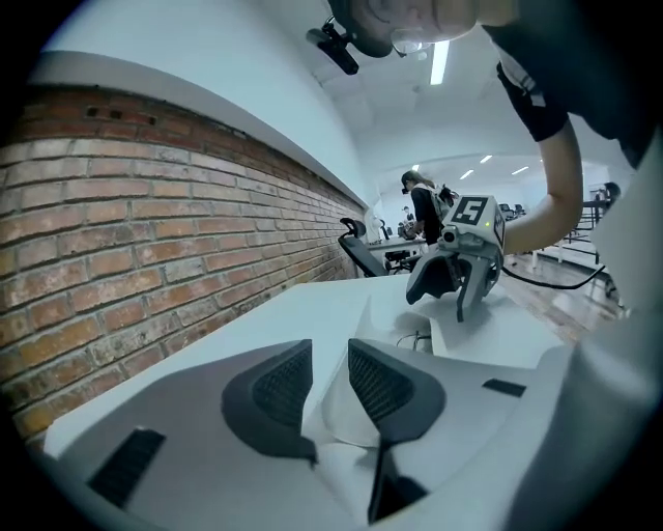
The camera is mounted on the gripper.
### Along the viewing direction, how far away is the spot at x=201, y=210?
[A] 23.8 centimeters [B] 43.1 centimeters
[B] 43.1 centimeters

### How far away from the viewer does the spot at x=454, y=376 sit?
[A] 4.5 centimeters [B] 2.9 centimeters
[A] 4.5 centimeters

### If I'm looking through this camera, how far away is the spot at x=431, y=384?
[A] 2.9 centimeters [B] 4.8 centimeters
[B] 4.8 centimeters

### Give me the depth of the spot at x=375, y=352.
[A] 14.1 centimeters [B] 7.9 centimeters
[B] 7.9 centimeters

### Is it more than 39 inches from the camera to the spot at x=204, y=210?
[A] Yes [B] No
[B] No

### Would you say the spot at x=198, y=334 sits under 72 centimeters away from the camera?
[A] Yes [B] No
[A] Yes

